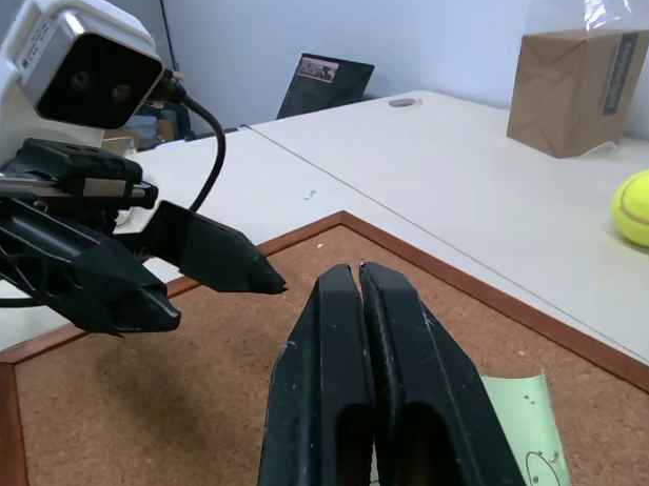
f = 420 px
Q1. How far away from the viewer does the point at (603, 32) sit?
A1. ~48.6 cm

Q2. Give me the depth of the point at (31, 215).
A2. ~13.1 cm

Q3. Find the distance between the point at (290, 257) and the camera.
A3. ~33.5 cm

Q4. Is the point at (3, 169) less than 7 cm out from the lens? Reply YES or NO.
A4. NO

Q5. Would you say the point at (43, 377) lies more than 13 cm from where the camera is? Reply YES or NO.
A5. YES

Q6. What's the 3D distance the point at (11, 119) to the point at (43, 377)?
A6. ~15.8 cm

